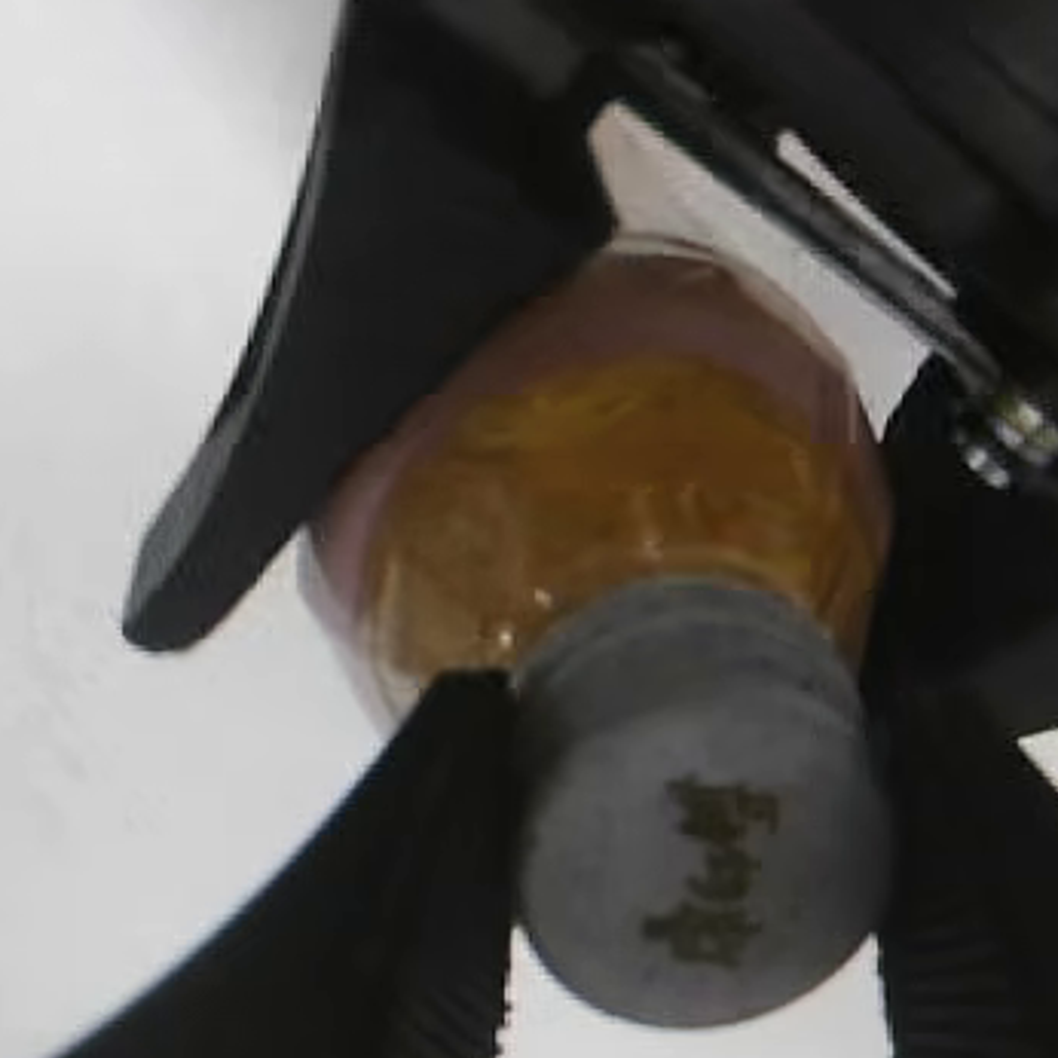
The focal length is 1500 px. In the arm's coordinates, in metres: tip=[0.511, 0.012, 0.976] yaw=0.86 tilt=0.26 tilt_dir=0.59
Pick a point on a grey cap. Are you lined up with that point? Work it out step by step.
Grey cap: at (704, 845)
Going straight down, the gripper lands at: (705, 799)
Error right in the picture ≈ -0.004 m
Error up in the picture ≈ 0.010 m (measured parallel to the ground, though from here the point appears below the landing spot)
Picture right, in the arm's axes = (cos(yaw), sin(yaw)) = (cos(0.86), sin(0.86)) = (0.652, 0.758)
Picture up, in the arm's axes = (-sin(yaw), cos(yaw)) = (-0.758, 0.652)
Move = error right × picture right + error up × picture up = -0.004 × (0.652, 0.758) + 0.010 × (-0.758, 0.652) = (-0.010, 0.003) m
Goal = tip + move = (0.511, 0.012) + (-0.010, 0.003) = (0.501, 0.015) m
Distance to move = √((-0.010)² + 0.003²) = 0.010 m
Lined up (within 0.02 m)? 0.010 < 0.02, so yes
